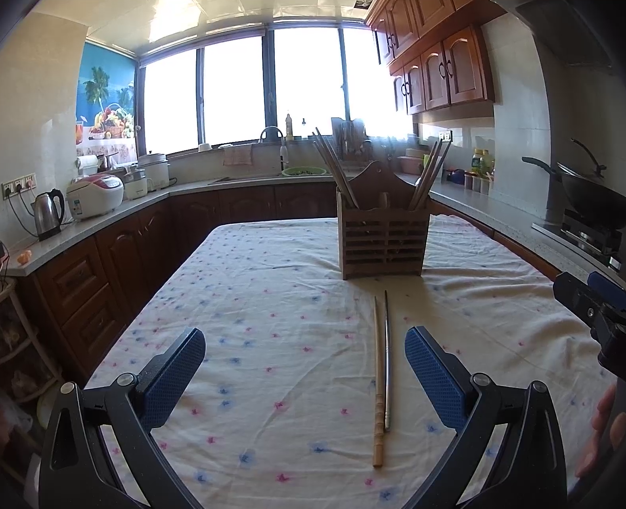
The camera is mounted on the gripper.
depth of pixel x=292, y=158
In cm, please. 180 cm
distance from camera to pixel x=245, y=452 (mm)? 138 mm
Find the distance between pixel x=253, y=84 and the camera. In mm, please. 1735 mm
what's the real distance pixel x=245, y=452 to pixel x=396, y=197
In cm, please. 41 cm
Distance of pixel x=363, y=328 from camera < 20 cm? no
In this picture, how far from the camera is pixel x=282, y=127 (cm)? 185 cm
